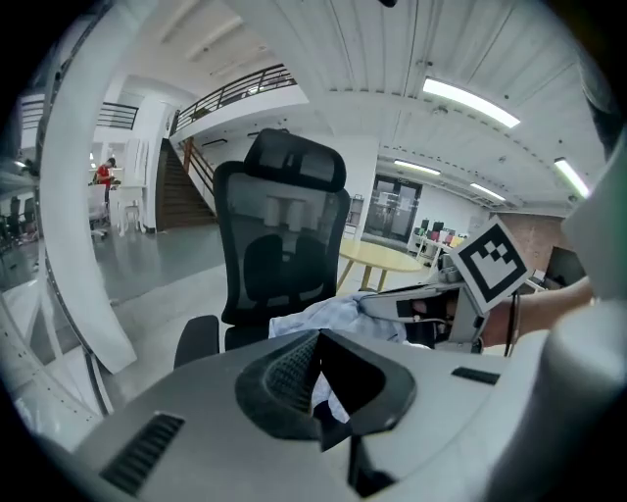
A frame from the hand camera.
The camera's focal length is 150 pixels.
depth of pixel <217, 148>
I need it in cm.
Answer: 355.0 cm from the camera.
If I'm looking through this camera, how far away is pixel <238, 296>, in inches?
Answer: Around 17.7 in.
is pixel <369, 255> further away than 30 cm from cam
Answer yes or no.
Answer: Yes
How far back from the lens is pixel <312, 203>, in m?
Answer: 0.530 m, roughly.
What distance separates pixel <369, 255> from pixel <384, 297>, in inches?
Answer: They're about 24.8 in apart.
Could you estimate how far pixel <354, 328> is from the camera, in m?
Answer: The camera is 0.164 m from pixel <354, 328>.
